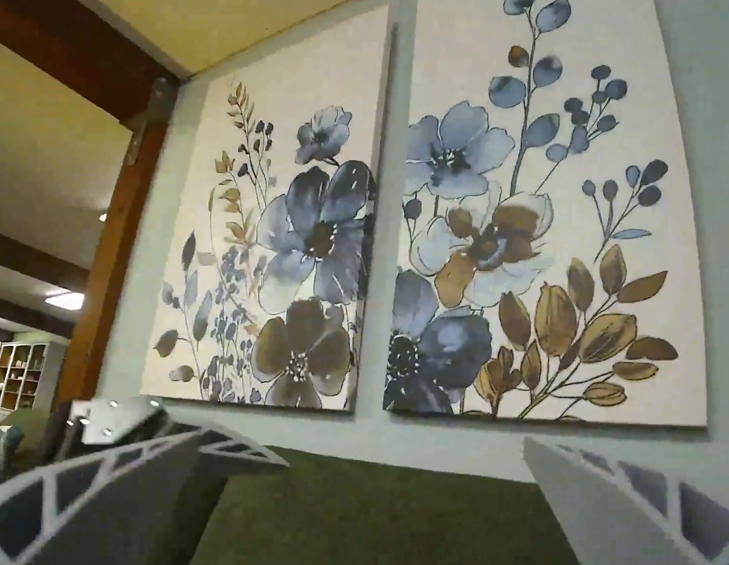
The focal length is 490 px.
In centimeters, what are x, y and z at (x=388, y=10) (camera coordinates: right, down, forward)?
(7.4, -84.4, 147.5)

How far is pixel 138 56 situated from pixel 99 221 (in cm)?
215.0

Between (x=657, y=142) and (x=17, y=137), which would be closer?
(x=657, y=142)

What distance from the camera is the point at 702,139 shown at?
885 millimetres

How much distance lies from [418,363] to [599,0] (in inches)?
37.68

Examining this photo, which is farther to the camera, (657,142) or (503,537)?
(657,142)

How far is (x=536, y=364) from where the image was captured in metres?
0.902

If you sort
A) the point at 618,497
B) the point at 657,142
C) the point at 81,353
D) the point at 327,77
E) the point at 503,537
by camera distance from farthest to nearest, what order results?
1. the point at 81,353
2. the point at 327,77
3. the point at 657,142
4. the point at 503,537
5. the point at 618,497

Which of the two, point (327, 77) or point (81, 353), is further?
point (81, 353)

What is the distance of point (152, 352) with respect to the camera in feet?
5.040

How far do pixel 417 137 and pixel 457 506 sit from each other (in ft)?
3.056

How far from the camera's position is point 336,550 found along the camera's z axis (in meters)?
0.588

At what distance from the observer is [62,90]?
7.483 ft

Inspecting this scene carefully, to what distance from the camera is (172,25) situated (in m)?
1.858

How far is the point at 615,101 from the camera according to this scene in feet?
3.233

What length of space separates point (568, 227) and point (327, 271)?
0.590 metres

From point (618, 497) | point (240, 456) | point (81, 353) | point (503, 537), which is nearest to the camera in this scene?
point (618, 497)

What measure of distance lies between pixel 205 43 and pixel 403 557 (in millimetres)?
2044

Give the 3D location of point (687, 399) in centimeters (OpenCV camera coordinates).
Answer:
(54.0, 19.1, 74.9)

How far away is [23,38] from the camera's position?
165.0 cm

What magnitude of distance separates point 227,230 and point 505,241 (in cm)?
89.4

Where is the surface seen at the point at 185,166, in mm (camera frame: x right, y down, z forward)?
(-695, -456, 1861)

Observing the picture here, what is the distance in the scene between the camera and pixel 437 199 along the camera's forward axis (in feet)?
3.758
